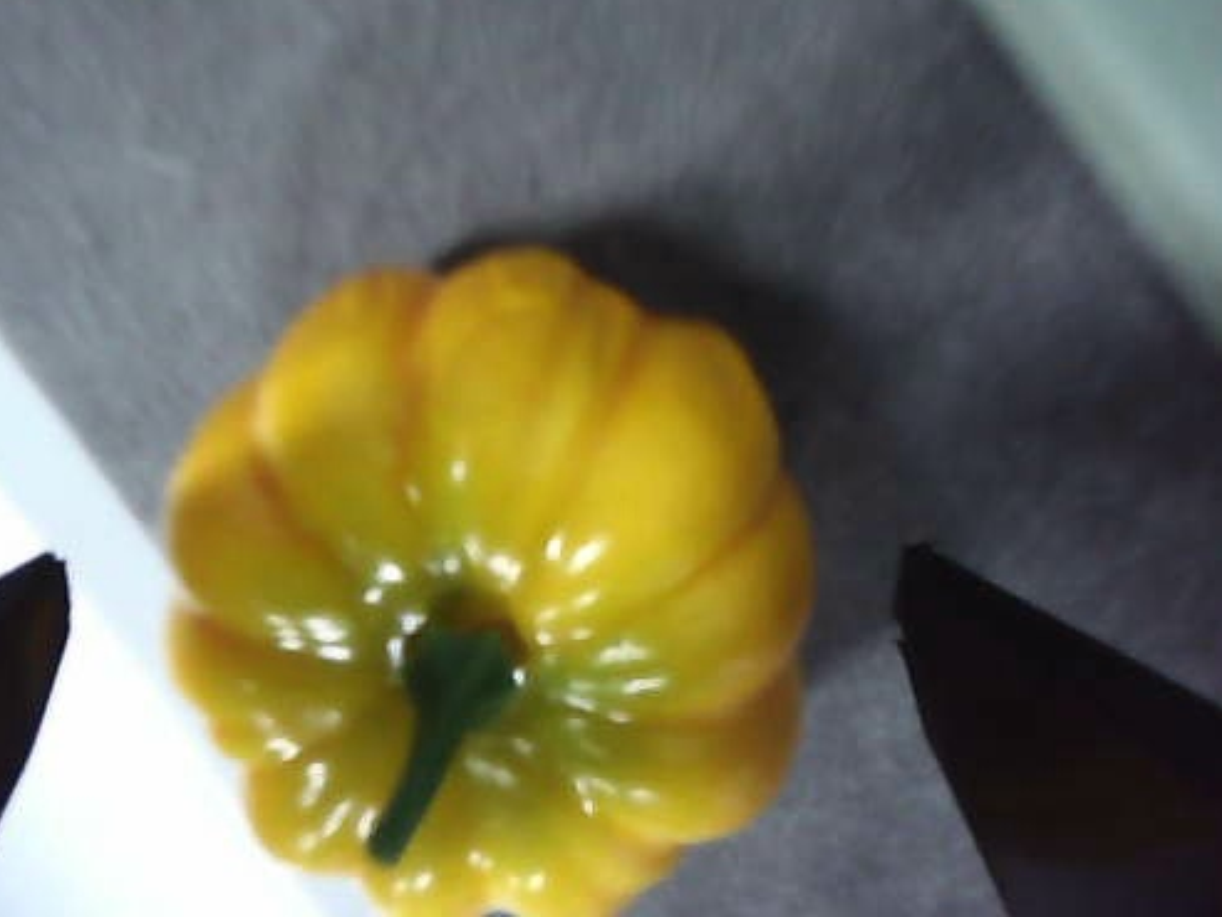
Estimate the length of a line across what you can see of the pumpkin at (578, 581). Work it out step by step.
Actual size: about 7.1 cm
Opposite edges: (177, 581), (811, 581)
Size in pixels = 811 - 177 = 634 px
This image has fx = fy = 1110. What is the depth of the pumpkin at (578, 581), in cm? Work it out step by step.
Distance = focal length * actual size / size in pixels = 1110 * 7.1 / 634 = 12.4 cm
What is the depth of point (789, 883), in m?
0.175
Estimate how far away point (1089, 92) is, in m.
0.141
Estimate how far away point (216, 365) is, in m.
0.179
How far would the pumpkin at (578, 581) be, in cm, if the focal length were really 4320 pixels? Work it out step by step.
Distance = focal length * actual size / size in pixels = 4320 * 7.1 / 634 = 48.4 cm
